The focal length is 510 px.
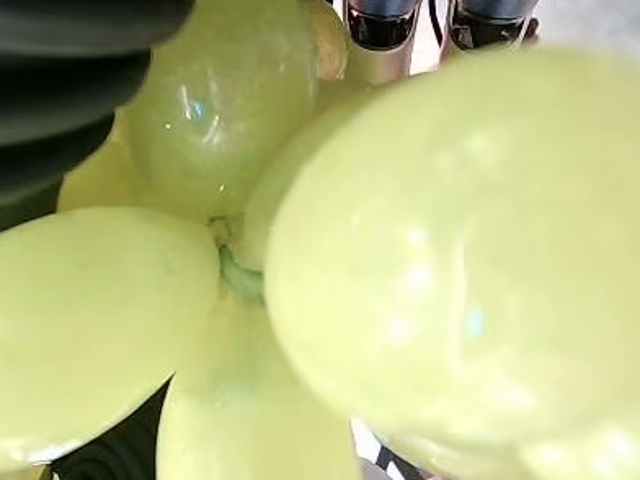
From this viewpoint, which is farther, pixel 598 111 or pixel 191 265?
pixel 191 265

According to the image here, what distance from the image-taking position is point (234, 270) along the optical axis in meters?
0.076

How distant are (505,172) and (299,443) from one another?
44 millimetres

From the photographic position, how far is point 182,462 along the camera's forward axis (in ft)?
0.226

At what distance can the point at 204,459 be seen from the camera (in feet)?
0.219

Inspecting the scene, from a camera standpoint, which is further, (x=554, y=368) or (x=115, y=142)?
(x=115, y=142)

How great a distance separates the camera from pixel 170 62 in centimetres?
6.9

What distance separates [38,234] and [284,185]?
32 millimetres

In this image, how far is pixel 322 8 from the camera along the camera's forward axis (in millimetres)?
91

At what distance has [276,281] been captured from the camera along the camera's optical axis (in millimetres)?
66

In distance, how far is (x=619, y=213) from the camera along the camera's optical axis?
43 millimetres

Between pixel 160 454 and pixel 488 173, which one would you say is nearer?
pixel 488 173

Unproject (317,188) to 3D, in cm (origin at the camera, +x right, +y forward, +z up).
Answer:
(0.0, 6.6, 0.6)

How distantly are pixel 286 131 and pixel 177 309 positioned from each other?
0.105 feet

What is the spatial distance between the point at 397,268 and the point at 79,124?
3.8 cm

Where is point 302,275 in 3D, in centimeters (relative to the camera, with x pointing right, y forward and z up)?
(-0.2, 6.2, -0.4)

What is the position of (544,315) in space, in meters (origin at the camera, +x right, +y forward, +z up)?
(0.021, 0.047, -0.007)

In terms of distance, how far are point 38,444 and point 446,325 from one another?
0.164ft

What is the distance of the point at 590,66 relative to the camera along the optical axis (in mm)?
50

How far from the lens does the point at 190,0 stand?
5.7 centimetres
